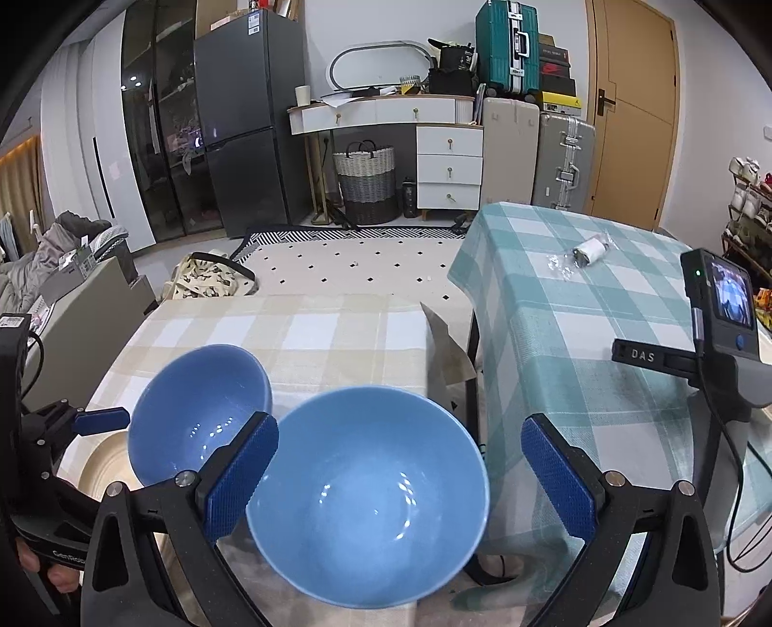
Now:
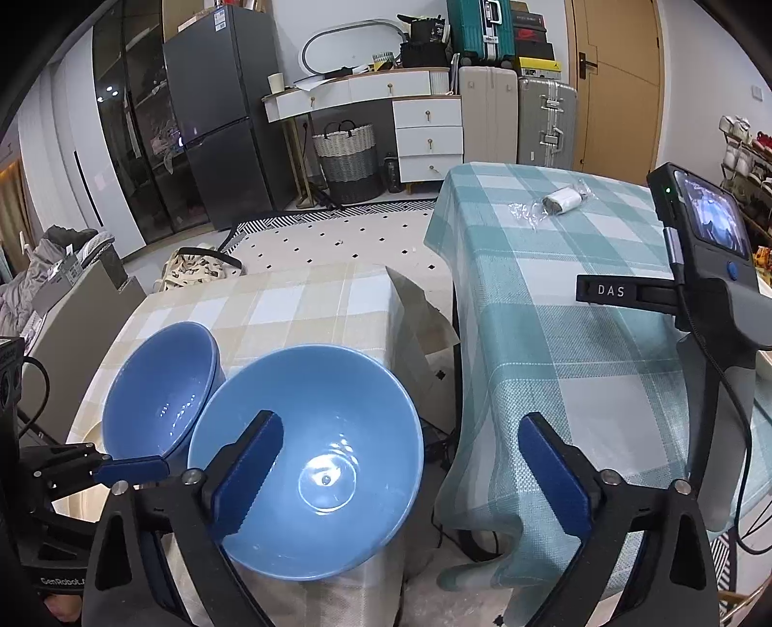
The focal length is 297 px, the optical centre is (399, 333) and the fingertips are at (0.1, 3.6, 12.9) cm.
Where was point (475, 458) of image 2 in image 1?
[509, 491]
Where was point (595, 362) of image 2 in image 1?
[620, 411]
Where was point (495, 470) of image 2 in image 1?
[538, 503]
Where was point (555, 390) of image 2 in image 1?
[589, 436]
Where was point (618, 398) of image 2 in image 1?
[638, 442]
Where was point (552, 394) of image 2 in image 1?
[588, 440]
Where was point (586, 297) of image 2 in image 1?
[621, 358]
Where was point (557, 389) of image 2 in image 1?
[591, 435]
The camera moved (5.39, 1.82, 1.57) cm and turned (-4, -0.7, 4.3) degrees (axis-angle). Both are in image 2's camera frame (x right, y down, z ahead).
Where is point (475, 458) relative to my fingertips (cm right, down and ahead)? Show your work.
Same point in image 1: (509, 491)
Lens distortion: too large to triangulate
Depth ≈ 23.8 cm
Right of the camera ≈ 6.6 cm
Down from the camera ≈ 11.0 cm
From the fingertips = (right, down, depth) - fingertips = (6.6, 11.0, 23.8) - (0.1, 3.6, 12.9) = (6.5, 7.4, 10.9) cm
Between the fingers? no
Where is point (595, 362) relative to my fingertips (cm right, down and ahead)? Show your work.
Same point in image 1: (620, 411)
Lens distortion: too large to triangulate
Depth ≈ 18.5 cm
Right of the camera ≈ 14.5 cm
Down from the camera ≈ 2.1 cm
From the fingertips = (right, down, depth) - fingertips = (14.5, 2.1, 18.5) - (0.1, 3.6, 12.9) = (14.4, -1.5, 5.6) cm
Between the fingers? no
